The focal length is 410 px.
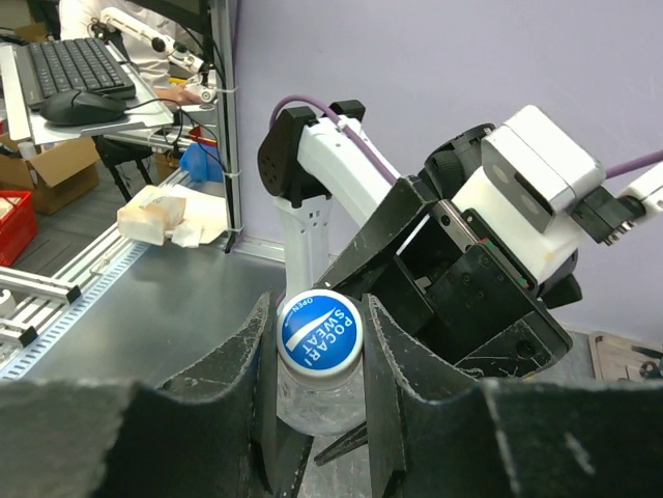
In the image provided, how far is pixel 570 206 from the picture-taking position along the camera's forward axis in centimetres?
14.9

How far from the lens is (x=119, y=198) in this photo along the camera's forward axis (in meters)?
2.453

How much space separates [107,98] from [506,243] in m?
0.581

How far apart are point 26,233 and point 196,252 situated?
1689mm

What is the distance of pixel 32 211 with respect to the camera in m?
2.079

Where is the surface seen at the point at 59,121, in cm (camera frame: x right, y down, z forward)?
(-35.6, -16.8, 52.9)

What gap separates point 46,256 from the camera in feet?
6.609

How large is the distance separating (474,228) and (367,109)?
0.581 metres

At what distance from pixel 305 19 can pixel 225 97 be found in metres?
0.197

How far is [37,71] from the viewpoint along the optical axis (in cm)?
62.4

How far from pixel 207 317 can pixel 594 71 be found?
77.2 centimetres

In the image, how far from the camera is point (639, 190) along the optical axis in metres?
0.144

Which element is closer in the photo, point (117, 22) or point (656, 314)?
point (656, 314)

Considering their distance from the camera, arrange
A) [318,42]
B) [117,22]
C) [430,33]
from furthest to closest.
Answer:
[117,22], [318,42], [430,33]

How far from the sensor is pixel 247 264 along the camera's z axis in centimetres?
90.2

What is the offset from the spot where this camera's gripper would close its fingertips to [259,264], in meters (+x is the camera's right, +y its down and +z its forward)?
(-0.154, 0.011, 0.756)

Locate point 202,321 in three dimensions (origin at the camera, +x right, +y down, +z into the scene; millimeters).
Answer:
(-240, 135, 765)

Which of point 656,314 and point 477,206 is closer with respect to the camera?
point 477,206

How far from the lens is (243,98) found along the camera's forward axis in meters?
0.769

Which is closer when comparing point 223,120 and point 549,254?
point 549,254

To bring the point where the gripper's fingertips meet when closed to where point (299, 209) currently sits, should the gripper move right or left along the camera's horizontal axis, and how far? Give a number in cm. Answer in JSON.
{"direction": "left", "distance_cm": 3.4}

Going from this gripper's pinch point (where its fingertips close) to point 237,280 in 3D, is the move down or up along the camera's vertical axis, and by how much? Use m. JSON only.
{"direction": "down", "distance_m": 0.044}

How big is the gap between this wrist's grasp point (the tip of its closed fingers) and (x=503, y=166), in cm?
9.1

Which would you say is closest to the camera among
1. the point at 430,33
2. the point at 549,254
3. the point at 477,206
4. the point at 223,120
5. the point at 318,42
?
the point at 549,254

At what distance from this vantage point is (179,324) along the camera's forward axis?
755 millimetres

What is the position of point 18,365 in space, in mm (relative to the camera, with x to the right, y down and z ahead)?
(-510, 190, 656)

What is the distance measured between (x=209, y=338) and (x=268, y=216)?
1.020ft
